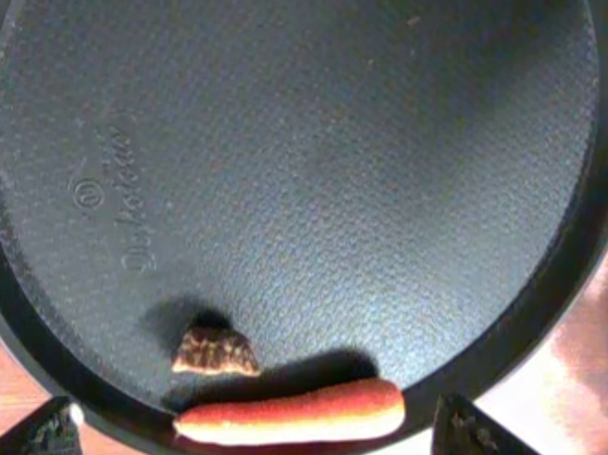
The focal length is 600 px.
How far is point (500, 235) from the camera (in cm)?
35.3
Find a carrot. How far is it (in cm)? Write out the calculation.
Pixel: (355, 410)
Edge pixels: (177, 432), (403, 404)
Size in the image = √((403 − 177)² + (432 − 404)²) = 228 px
Real size ≈ 13.0 cm
Depth = focal length × real size ÷ size in the image = 600 × 13.0 ÷ 228 = 34.2 cm
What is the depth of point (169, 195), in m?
0.296
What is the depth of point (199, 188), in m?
0.299
